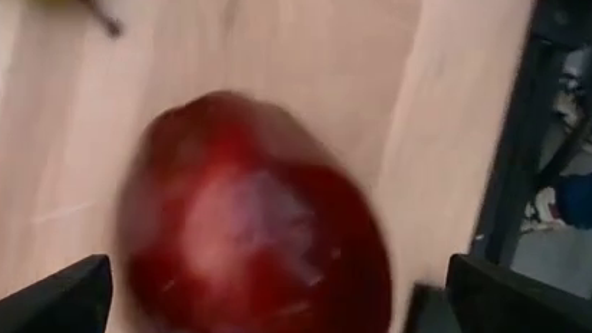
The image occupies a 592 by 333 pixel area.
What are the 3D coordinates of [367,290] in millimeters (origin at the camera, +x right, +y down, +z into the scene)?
(17, 30, 115)

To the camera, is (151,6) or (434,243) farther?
(434,243)

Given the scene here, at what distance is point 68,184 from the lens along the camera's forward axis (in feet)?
0.52

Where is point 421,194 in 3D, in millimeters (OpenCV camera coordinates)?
(48, 11, 190)

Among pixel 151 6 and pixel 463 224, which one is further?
pixel 463 224

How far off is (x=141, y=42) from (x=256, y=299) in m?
0.11

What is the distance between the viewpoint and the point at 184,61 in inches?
6.63

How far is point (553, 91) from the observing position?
19.3 cm

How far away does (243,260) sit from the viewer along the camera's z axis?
0.10m

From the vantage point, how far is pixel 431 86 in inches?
7.54

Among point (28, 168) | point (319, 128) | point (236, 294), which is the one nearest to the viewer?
point (236, 294)

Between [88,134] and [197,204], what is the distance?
77mm

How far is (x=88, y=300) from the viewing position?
88 millimetres

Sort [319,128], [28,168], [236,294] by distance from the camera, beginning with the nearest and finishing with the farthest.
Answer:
[236,294]
[28,168]
[319,128]

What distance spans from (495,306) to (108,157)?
0.424 feet

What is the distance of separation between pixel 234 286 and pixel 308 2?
0.12 meters

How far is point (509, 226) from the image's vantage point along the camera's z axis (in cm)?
19.8

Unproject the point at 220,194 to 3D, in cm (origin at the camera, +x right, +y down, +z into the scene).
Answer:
(-1.7, 0.6, 10.5)

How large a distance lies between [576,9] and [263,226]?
15.0 cm

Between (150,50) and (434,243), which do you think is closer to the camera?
(150,50)

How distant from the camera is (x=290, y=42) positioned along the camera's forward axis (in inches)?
7.02

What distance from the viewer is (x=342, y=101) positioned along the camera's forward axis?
18.3 cm

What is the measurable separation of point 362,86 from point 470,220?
6.9cm
